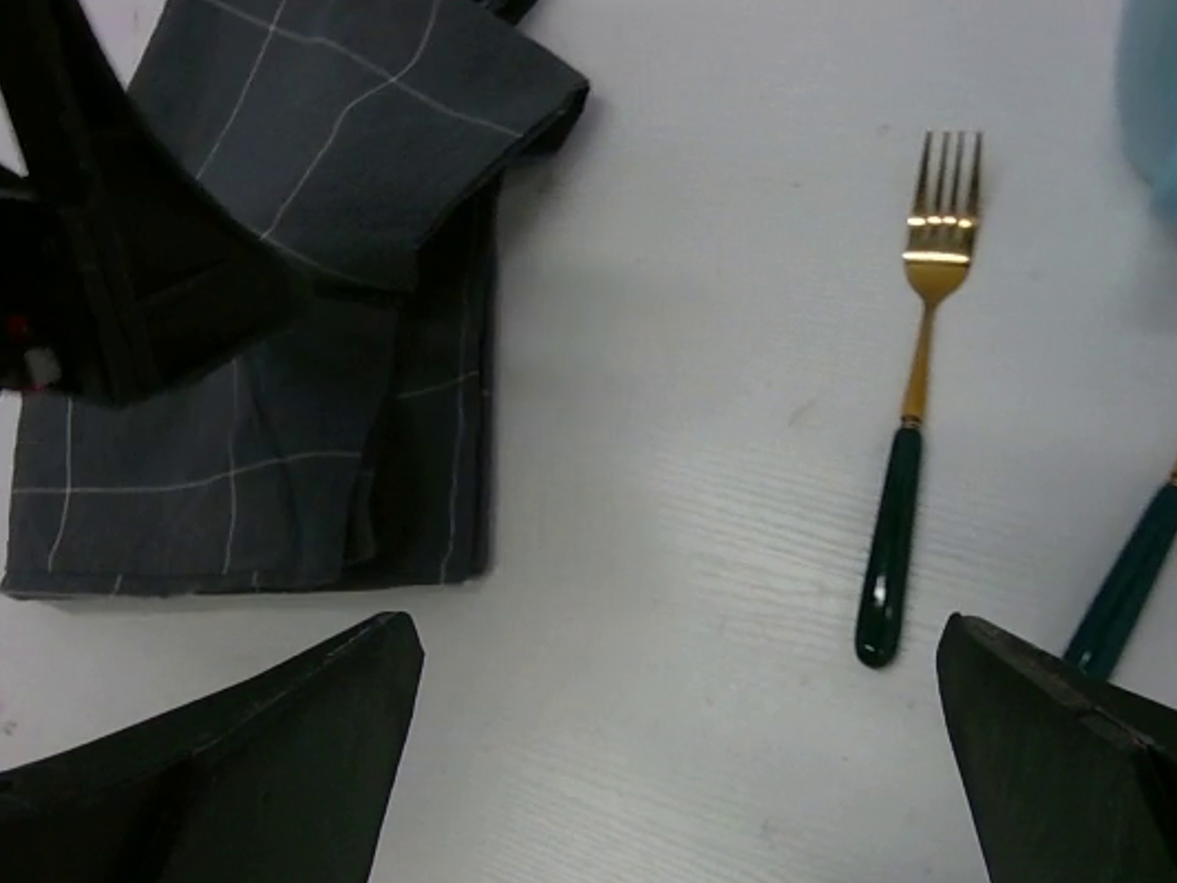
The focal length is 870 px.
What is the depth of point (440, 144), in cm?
35.2
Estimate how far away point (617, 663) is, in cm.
32.3
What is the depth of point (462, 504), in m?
0.35
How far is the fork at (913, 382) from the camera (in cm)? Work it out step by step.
Real size ≈ 19.8 cm
Edges: (863, 661), (959, 133)
Apparent size = √((959 - 863)² + (661 - 133)²) = 537 px
Distance = focal length · real size / apparent size = 870 · 19.8 / 537 = 32.1 cm
